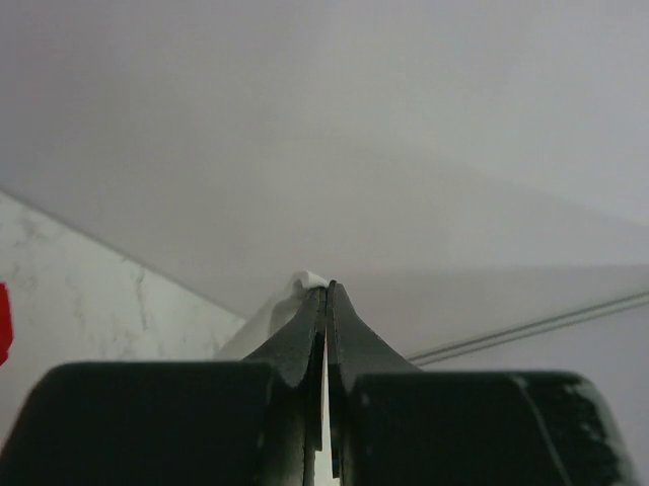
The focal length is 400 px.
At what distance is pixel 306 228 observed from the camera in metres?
0.589

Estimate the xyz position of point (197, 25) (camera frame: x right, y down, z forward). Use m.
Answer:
(-0.118, -0.195, 0.349)

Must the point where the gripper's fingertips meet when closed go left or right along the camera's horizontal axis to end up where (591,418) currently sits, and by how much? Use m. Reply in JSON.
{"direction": "right", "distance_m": 0.022}

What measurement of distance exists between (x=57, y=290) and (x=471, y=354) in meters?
0.864

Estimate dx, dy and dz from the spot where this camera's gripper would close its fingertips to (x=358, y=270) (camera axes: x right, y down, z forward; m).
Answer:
(0.051, 0.027, 0.540)

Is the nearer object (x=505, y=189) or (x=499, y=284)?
(x=505, y=189)

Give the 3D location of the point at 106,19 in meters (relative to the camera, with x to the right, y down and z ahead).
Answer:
(-0.194, -0.196, 0.341)

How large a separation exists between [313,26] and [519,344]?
84.6cm

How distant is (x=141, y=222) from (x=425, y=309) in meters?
0.560

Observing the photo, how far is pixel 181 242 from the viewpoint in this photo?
598mm

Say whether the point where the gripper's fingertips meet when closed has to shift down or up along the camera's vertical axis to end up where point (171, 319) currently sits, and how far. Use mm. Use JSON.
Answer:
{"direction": "down", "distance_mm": 103}

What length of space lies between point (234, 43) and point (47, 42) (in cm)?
16.7

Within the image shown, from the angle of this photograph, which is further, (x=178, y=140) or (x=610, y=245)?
(x=610, y=245)

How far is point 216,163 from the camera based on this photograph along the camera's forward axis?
47.8 cm

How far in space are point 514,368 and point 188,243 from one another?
76.3 cm

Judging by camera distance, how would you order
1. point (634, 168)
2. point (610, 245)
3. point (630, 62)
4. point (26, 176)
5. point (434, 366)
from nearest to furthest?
point (630, 62)
point (26, 176)
point (634, 168)
point (610, 245)
point (434, 366)

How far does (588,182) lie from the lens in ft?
1.811

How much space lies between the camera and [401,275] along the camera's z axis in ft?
2.341

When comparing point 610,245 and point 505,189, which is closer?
point 505,189

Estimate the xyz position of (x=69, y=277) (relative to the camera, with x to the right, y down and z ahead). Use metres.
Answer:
(-0.346, 0.044, 0.522)

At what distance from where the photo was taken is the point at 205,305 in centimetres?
72.1

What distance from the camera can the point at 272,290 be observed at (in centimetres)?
72.5

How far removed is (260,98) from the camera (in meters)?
0.412

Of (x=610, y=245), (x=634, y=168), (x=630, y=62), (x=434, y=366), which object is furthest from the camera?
(x=434, y=366)

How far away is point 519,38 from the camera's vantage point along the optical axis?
37.9 cm

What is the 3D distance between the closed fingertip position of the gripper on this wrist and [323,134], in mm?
337

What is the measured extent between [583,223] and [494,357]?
0.437 meters
